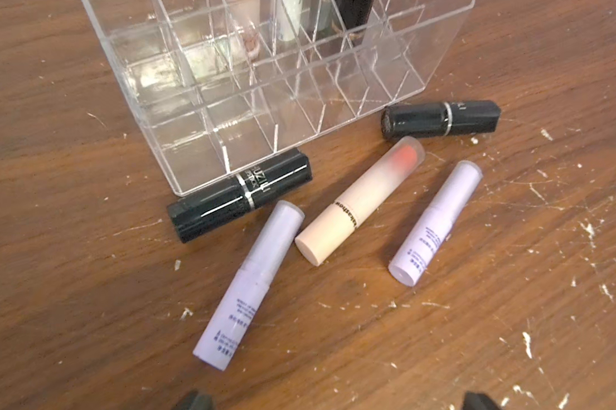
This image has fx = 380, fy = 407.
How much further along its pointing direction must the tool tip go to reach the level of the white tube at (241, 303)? 0.074 m or so.
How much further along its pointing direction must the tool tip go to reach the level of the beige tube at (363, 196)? 0.123 m or so.
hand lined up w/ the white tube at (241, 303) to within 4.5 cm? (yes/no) No.
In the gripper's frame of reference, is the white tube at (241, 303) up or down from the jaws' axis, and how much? Go 0.039 m down.
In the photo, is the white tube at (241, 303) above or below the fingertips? The white tube at (241, 303) appears above the fingertips in the photo.
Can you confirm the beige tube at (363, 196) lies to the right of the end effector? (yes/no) Yes.
